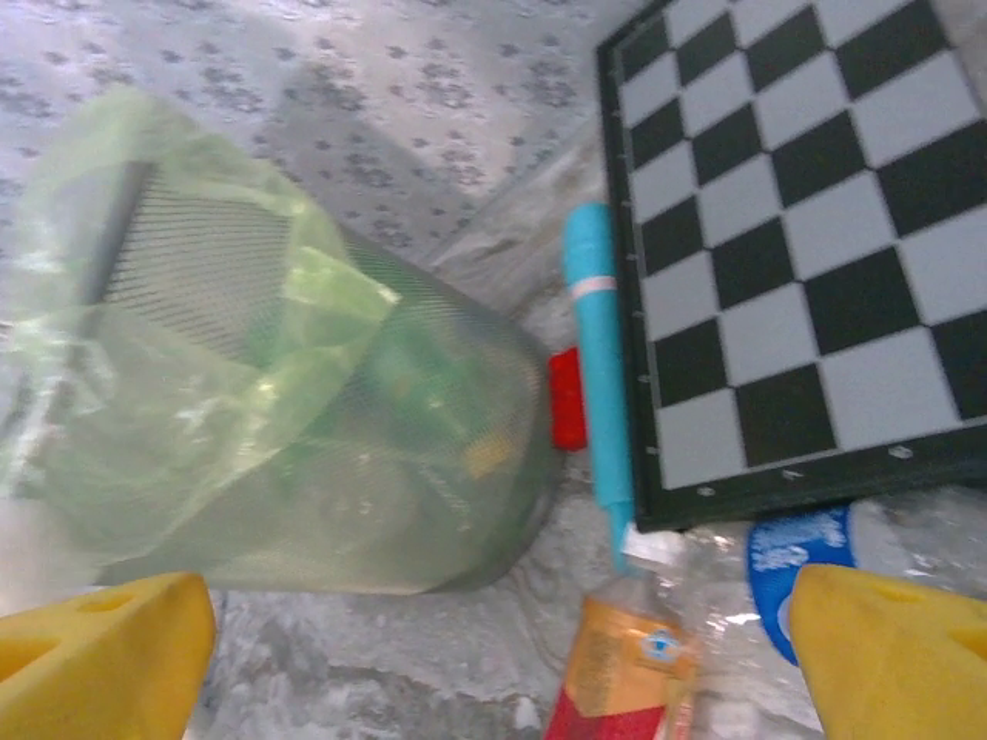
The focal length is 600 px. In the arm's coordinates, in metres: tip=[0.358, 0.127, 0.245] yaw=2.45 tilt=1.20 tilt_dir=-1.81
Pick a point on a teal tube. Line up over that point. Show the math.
Teal tube: pixel (594, 370)
Going straight down, the gripper lands at: (918, 663)
Error right in the image ≈ -0.116 m
Error up in the image ≈ 0.168 m
Image right, in the arm's axes = (cos(yaw), sin(yaw)) = (cos(2.45), sin(2.45)) = (-0.770, 0.638)
Image up, in the arm's axes = (-sin(yaw), cos(yaw)) = (-0.638, -0.770)
Move = error right × image right + error up × image up = -0.116 × (-0.770, 0.638) + 0.168 × (-0.638, -0.770) = (-0.018, -0.203) m
Target = tip + move = (0.358, 0.127) + (-0.018, -0.203) = (0.340, -0.076) m
Length of the move = √((-0.018)² + (-0.203)²) = 0.204 m
Already lined up (within 0.02 m)? 0.204 ≥ 0.02, so no
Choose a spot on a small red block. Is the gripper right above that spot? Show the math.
Small red block: pixel (566, 398)
Going straight down, the gripper lands at: (918, 663)
Error right in the image ≈ -0.151 m
Error up in the image ≈ 0.168 m
Image right, in the arm's axes = (cos(yaw), sin(yaw)) = (cos(2.45), sin(2.45)) = (-0.770, 0.638)
Image up, in the arm's axes = (-sin(yaw), cos(yaw)) = (-0.638, -0.770)
Move = error right × image right + error up × image up = -0.151 × (-0.770, 0.638) + 0.168 × (-0.638, -0.770) = (0.009, -0.226) m
Target = tip + move = (0.358, 0.127) + (0.009, -0.226) = (0.367, -0.099) m
Length of the move = √(0.009² + (-0.226)²) = 0.226 m
Lined up (within 0.02 m)? 0.226 ≥ 0.02, so no
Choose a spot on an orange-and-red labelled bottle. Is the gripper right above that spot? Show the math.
Orange-and-red labelled bottle: pixel (633, 663)
Going straight down, the gripper lands at: (918, 663)
Error right in the image ≈ -0.106 m
Error up in the image ≈ 0.009 m
Image right, in the arm's axes = (cos(yaw), sin(yaw)) = (cos(2.45), sin(2.45)) = (-0.770, 0.638)
Image up, in the arm's axes = (-sin(yaw), cos(yaw)) = (-0.638, -0.770)
Move = error right × image right + error up × image up = -0.106 × (-0.770, 0.638) + 0.009 × (-0.638, -0.770) = (0.076, -0.075) m
Target = tip + move = (0.358, 0.127) + (0.076, -0.075) = (0.434, 0.052) m
Length of the move = √(0.076² + (-0.075)²) = 0.107 m
Lined up (within 0.02 m)? 0.107 ≥ 0.02, so no
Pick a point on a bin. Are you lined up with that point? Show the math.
Bin: pixel (278, 417)
Going straight down, the gripper lands at: (918, 663)
Error right in the image ≈ -0.165 m
Error up in the image ≈ 0.104 m
Image right, in the arm's axes = (cos(yaw), sin(yaw)) = (cos(2.45), sin(2.45)) = (-0.770, 0.638)
Image up, in the arm's axes = (-sin(yaw), cos(yaw)) = (-0.638, -0.770)
Move = error right × image right + error up × image up = -0.165 × (-0.770, 0.638) + 0.104 × (-0.638, -0.770) = (0.061, -0.185) m
Target = tip + move = (0.358, 0.127) + (0.061, -0.185) = (0.419, -0.058) m
Length of the move = √(0.061² + (-0.185)²) = 0.195 m
Lined up (within 0.02 m)? 0.195 ≥ 0.02, so no
